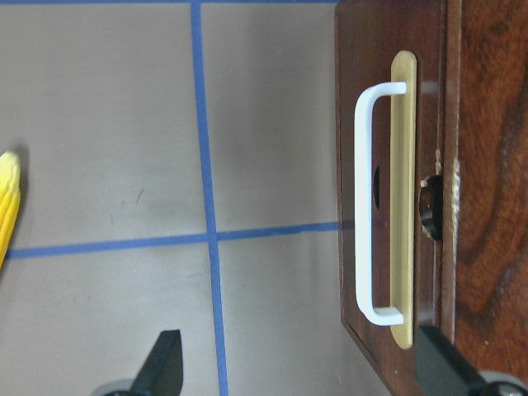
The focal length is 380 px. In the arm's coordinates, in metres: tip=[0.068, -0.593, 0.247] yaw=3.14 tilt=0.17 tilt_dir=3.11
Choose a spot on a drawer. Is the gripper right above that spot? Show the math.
Drawer: at (367, 49)
Going straight down, the gripper lands at: (238, 225)
Gap right in the image ≈ 0.103 m
Gap up in the image ≈ 0.160 m
Image right, in the arm's axes = (cos(yaw), sin(yaw)) = (cos(3.14), sin(3.14)) = (-1.000, 0.002)
Image up, in the arm's axes = (-sin(yaw), cos(yaw)) = (-0.002, -1.000)
Move = gap right · image right + gap up · image up = 0.103 · (-1.000, 0.002) + 0.160 · (-0.002, -1.000) = (-0.103, -0.160) m
New position = tip + move = (0.068, -0.593) + (-0.103, -0.160) = (-0.035, -0.753) m
Length of the move = √((-0.103)² + (-0.160)²) = 0.190 m
Lined up (within 0.02 m)? 0.190 ≥ 0.02, so no
